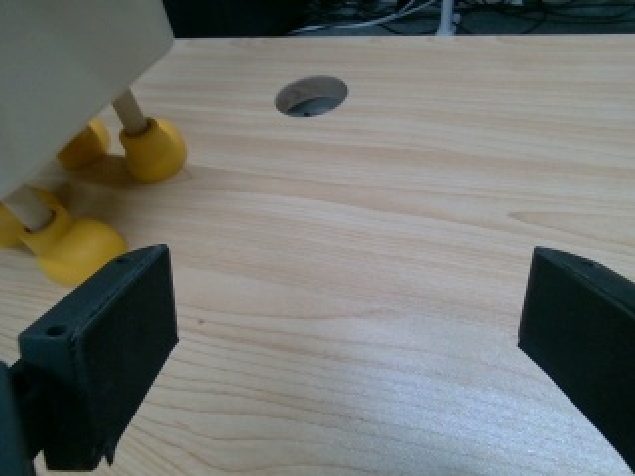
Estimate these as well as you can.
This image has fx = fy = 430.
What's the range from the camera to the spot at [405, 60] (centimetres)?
30.0 cm or so.
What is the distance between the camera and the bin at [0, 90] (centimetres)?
Somewhere near 13.7 cm.
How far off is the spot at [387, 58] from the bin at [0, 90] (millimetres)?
Best guess: 241 mm.
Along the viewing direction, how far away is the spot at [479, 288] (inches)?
Depth: 6.9 in.
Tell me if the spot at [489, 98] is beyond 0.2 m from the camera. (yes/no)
Yes.
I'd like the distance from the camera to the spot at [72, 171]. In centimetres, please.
It's 28.1 cm away.
